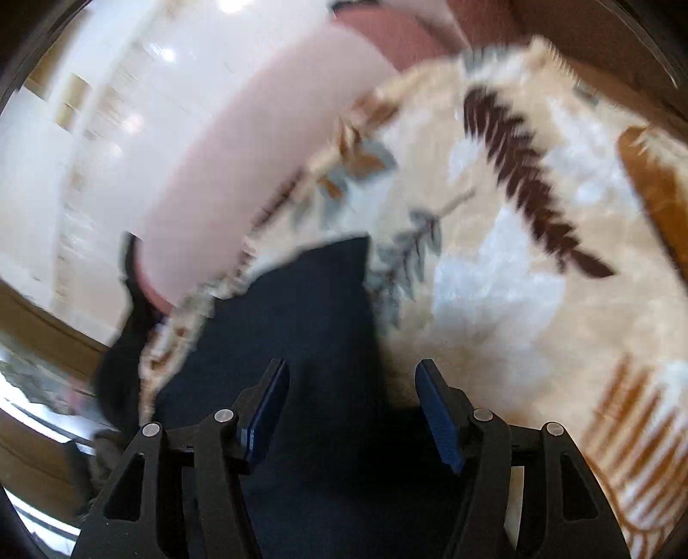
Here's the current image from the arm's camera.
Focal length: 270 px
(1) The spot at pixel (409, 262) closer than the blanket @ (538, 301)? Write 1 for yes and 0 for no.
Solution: 0
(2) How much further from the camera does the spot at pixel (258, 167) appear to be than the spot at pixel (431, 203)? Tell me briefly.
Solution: Roughly 14.3 cm.
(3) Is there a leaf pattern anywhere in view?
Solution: Yes, there are leaves printed on the cream fabric.
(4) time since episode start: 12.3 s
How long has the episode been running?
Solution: The episode has been running for 12.3 s.
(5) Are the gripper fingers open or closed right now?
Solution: The gripper fingers are open, with a wide gap between them.
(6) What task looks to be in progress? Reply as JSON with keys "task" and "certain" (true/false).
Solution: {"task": "handling a piece of dark cloth", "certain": false}
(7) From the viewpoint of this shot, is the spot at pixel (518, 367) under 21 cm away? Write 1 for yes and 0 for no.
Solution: 1
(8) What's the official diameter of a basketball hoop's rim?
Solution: A regulation basketball rim is 18 inches (about 46 cm) in diameter.
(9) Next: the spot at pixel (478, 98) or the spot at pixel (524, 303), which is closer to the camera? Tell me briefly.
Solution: The spot at pixel (524, 303).
